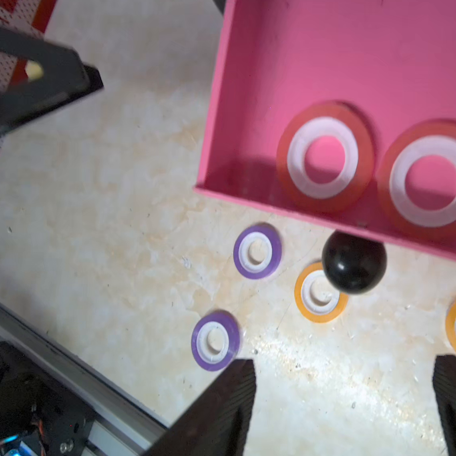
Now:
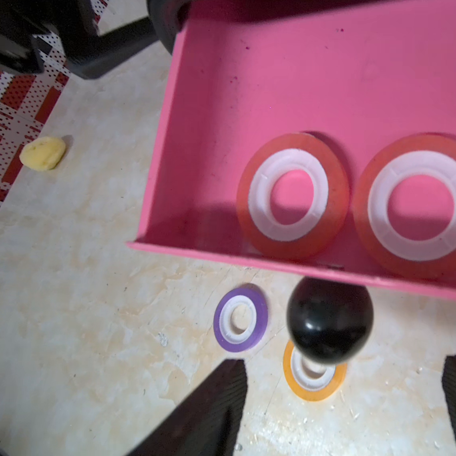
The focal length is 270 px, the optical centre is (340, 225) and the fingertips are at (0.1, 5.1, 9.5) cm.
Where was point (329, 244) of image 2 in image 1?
[353, 203]
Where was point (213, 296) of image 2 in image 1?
[232, 231]
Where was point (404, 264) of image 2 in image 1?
[413, 227]
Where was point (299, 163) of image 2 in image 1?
[333, 131]
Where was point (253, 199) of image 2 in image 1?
[290, 158]
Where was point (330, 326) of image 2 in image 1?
[355, 272]
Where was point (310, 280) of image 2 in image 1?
[339, 234]
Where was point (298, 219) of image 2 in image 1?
[330, 180]
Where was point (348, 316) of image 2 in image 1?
[369, 265]
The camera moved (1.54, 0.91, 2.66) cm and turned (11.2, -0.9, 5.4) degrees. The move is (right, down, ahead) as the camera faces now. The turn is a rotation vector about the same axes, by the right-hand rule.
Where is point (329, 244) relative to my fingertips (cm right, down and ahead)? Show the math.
Match in image 1: (353, 203)
Lens distortion: small
Without the rotation = (353, 203) rotated by (-11.2, 0.9, -5.4) degrees = (358, 255)
Parallax in x = 358 - 329 = 29 px
Pixels from centre = 358 - 340 = 18 px
Depth = (focal length * move right - pixels from centre * move ahead) / parallax = (270 * 1.54 - 18 * 2.66) / 29 = (415.8 - 47.88) / 29 = 367.92 / 29 = 12.7 cm
Right of the camera = (x - centre x) * depth / focal length = (329 - 340) * 12.7 / 270 = -0.5 cm
Down from the camera = (y - centre y) * depth / focal length = (244 - 225) * 12.7 / 270 = 0.9 cm
Offset = (right, down, depth) - fingertips = (-0.5, 0.9, 12.7) - (0.1, 5.1, 9.5) = (-0.6, -4.2, 3.2) cm
Is that point where the fingertips would close? no
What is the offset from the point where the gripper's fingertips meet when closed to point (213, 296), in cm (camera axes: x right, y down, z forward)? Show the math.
Match in image 1: (232, 231)
Lens distortion: small
Without the rotation = (232, 231) rotated by (-11.2, 0.9, -5.4) degrees = (238, 295)
Parallax in x = 238 - 213 = 25 px
Pixels from centre = 238 - 340 = -102 px
Depth = (focal length * move right - pixels from centre * move ahead) / parallax = (270 * 1.54 - (-102) * 2.66) / 25 = (415.8 - (-271.32)) / 25 = 687.12 / 25 = 27.5 cm
Right of the camera: about -12.9 cm
Down from the camera: about 6.8 cm
Offset = (right, down, depth) - fingertips = (-12.9, 6.8, 27.5) - (0.1, 5.1, 9.5) = (-13.0, 1.7, 18.0) cm
Is that point where the fingertips would close? no
